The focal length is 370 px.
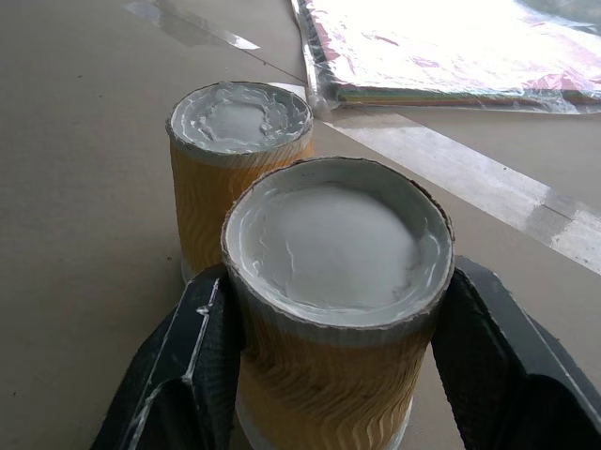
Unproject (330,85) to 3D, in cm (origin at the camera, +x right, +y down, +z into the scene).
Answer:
(2.9, -11.3, 30.2)

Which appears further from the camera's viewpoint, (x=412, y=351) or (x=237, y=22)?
(x=237, y=22)

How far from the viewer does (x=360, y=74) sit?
0.313m

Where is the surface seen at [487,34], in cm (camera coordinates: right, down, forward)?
(20.0, -19.7, 37.9)

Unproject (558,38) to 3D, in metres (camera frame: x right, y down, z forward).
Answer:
(0.266, -0.187, 0.369)

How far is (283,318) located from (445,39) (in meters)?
0.395

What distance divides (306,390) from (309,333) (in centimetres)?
1.9

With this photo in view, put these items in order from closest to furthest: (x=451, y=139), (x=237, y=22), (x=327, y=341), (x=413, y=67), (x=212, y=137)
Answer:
(x=327, y=341) → (x=212, y=137) → (x=451, y=139) → (x=413, y=67) → (x=237, y=22)

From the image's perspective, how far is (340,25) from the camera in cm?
38.7

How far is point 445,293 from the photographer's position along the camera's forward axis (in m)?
0.076

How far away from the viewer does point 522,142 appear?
0.273m

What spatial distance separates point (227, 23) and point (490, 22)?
290mm

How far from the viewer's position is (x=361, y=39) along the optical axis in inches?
14.36

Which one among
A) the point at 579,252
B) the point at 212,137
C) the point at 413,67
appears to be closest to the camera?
the point at 212,137

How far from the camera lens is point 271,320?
0.073 m

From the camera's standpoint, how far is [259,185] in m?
0.096

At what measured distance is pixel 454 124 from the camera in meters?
0.288

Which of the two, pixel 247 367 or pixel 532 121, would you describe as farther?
pixel 532 121

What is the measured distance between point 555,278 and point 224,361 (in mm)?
183

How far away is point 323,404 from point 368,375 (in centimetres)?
1.4

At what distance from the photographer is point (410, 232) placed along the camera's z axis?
0.289 feet

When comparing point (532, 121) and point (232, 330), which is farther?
point (532, 121)

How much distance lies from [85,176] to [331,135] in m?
0.166
